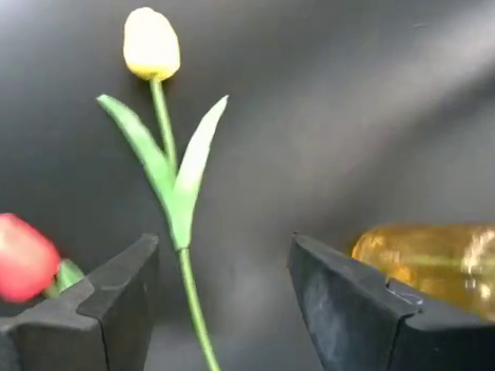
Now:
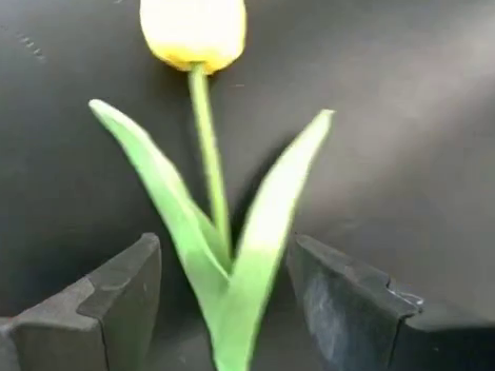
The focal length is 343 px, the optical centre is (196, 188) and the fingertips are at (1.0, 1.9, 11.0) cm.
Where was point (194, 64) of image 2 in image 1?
[152, 75]
